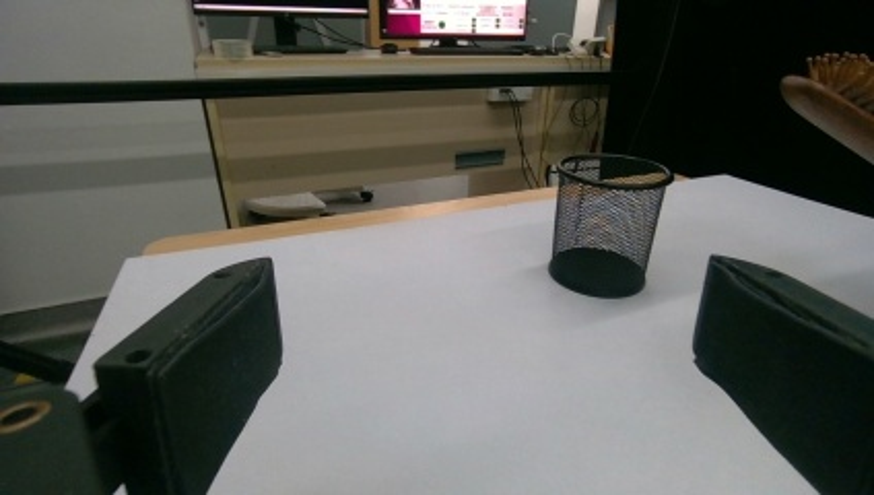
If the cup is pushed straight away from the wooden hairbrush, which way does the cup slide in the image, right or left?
left

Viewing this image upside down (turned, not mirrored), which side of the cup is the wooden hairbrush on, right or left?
left

